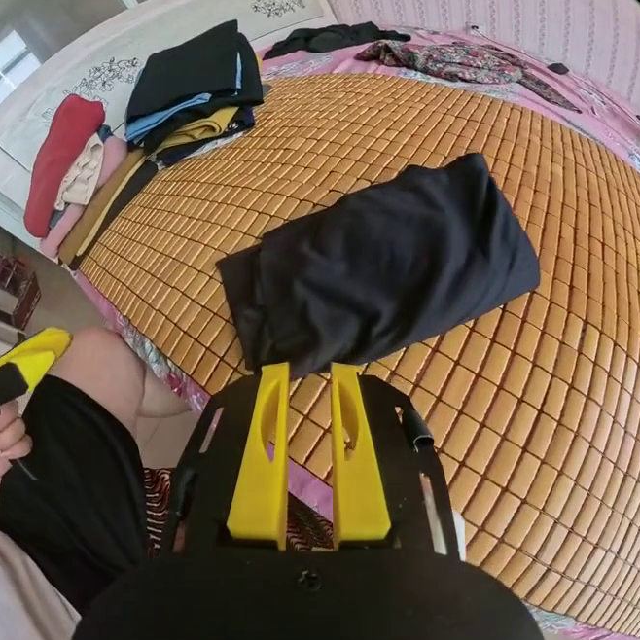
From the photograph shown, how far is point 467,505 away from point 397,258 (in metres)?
0.218

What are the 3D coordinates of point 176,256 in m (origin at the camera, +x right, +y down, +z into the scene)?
(-0.207, -0.099, 0.366)

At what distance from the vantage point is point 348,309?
0.246 m

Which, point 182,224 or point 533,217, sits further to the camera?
point 182,224

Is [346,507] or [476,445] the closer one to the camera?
[346,507]

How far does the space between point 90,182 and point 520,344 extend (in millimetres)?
766

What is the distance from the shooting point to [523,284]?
0.217m

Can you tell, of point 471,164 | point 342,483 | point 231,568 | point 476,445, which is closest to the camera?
point 231,568

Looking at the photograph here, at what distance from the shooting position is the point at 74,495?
0.158m

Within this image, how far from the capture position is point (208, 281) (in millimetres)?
328

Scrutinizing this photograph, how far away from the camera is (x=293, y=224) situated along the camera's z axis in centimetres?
31.8

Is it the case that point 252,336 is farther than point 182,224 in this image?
No

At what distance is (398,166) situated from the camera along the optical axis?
354mm

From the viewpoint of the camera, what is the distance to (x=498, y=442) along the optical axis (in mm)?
186

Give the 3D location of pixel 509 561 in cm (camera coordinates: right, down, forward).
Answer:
(16.4, 18.9, 13.5)

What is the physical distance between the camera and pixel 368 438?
0.252 feet

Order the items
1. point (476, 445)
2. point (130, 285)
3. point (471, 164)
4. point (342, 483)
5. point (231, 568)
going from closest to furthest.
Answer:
point (231, 568) < point (342, 483) < point (476, 445) < point (471, 164) < point (130, 285)

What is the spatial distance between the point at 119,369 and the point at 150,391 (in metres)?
0.079

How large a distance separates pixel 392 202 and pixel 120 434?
0.401 m

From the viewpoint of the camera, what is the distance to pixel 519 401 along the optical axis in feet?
0.643

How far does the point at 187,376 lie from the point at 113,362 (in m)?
0.155

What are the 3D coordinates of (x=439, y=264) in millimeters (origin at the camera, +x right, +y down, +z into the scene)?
(101, -49, 222)

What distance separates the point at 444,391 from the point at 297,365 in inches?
5.15
